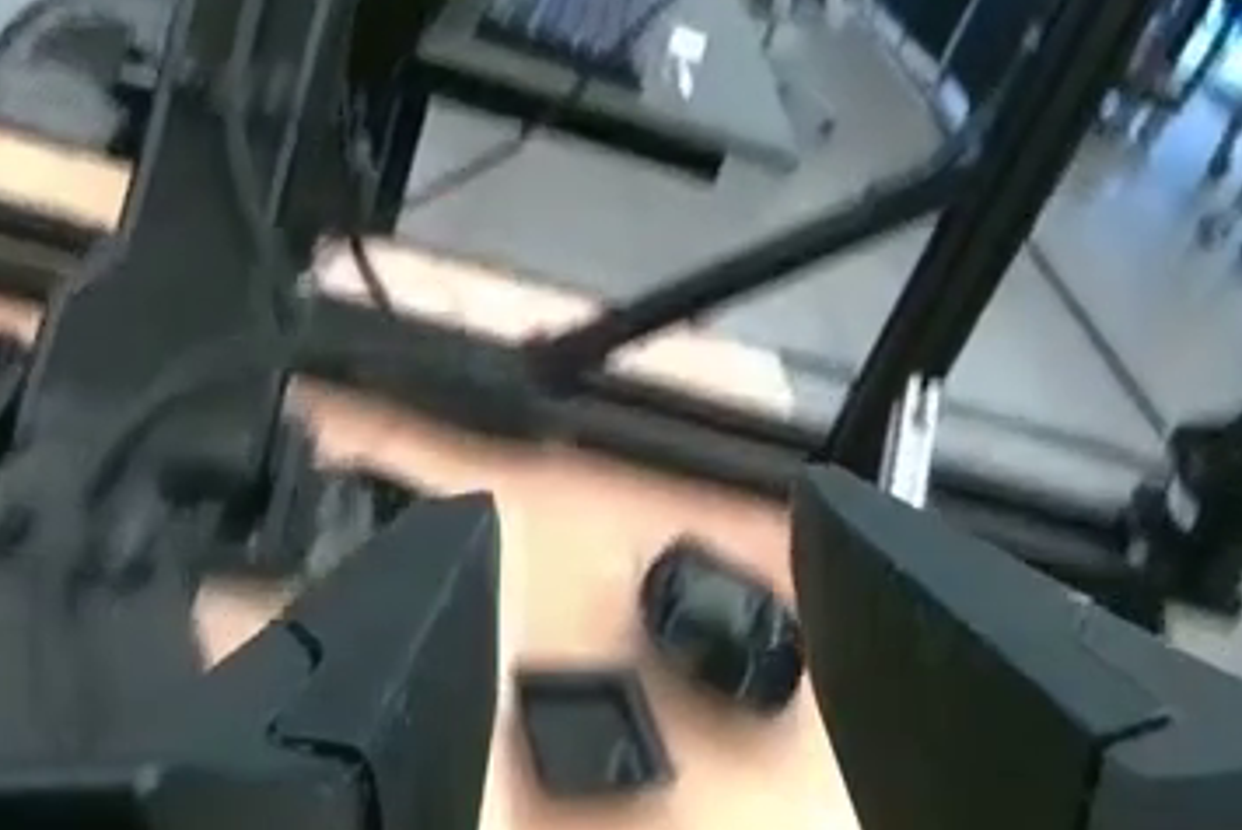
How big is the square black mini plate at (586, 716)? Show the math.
True size ~ 5.7 cm
Edge pixels: (526, 733), (659, 733)
Apparent size = 659 - 526 = 133 px
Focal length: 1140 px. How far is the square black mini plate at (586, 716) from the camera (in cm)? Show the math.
Depth = focal length * true size / apparent size = 1140 * 5.7 / 133 = 48.9 cm
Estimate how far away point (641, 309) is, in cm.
62.2
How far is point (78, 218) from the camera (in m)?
0.68
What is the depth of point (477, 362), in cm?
65.3
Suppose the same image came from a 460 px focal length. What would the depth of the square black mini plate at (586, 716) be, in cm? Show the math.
Depth = focal length * true size / apparent size = 460 * 5.7 / 133 = 19.7 cm
